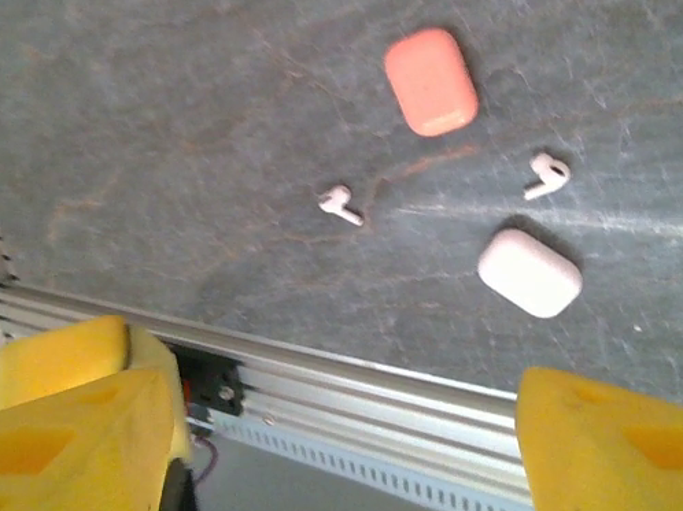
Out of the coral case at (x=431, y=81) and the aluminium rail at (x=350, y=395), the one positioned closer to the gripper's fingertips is the coral case.
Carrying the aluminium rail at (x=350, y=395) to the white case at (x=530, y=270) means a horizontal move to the right in the frame.
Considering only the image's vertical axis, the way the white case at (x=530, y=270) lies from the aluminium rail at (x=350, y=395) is up.
